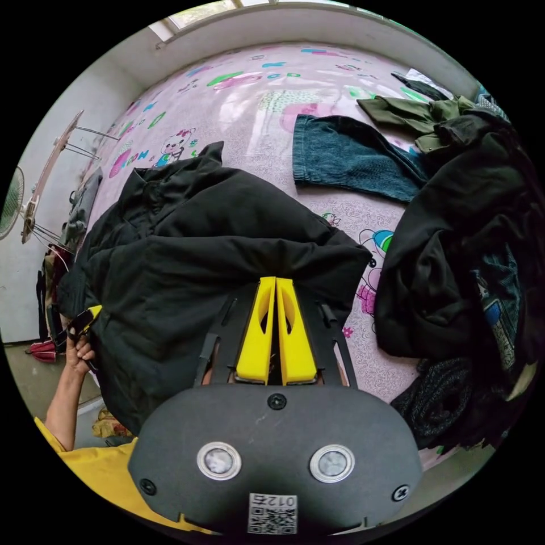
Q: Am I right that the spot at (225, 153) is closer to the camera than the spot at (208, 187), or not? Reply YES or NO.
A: NO
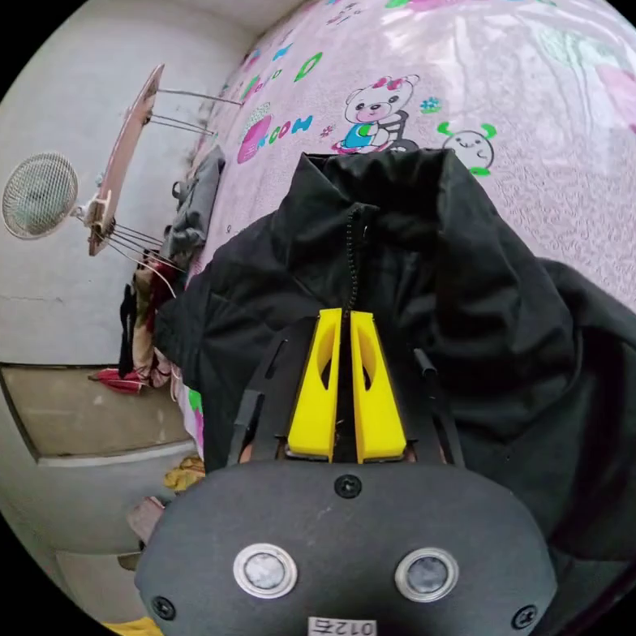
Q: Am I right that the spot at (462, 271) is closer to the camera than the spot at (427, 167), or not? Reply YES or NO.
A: YES
